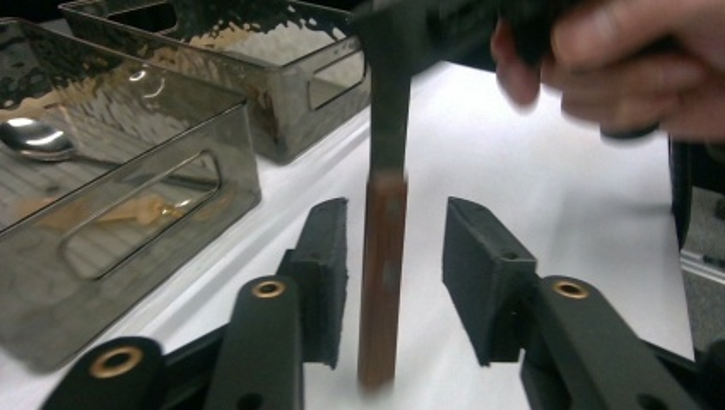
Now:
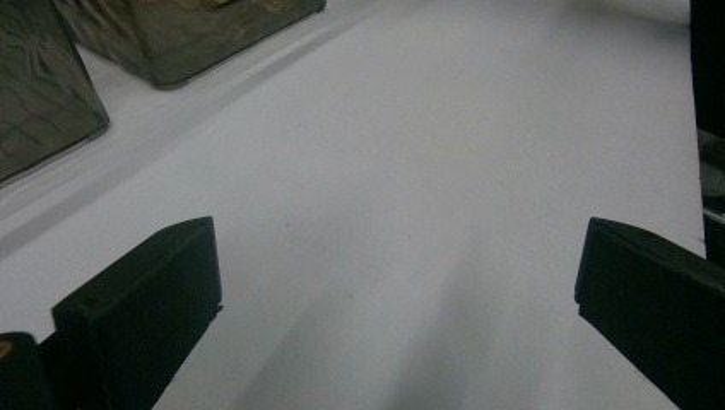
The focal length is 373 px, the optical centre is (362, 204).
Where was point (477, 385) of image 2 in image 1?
out of view
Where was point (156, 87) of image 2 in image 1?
[36, 371]
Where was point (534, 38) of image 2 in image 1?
[494, 205]
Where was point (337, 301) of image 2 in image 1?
out of view
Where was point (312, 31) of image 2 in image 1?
[240, 240]
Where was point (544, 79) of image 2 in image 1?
hidden
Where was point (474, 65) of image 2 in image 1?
[422, 265]
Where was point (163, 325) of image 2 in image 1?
on the gripper
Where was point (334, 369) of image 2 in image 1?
out of view
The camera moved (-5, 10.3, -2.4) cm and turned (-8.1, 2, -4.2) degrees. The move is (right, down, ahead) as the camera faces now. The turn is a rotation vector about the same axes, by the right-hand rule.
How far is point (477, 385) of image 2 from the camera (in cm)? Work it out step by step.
Match in image 1: out of view, so can't triangulate
Depth ≈ 12.3 cm
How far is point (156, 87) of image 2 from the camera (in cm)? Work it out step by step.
Match in image 1: (36, 371)
Lens distortion: small
Without the rotation = (36, 371) rotated by (8.1, -2, 4.2) degrees = (19, 291)
Parallax in y = 291 - 87 = 204 px
Pixels from centre = 291 - 204 = 87 px
Depth = (focal length · move down - pixels from centre · move ahead) / parallax = (373 · 10.3 - 87 · (-2.4)) / 204 = (3841.9 - (-208.8)) / 204 = 4050.7 / 204 = 19.9 cm
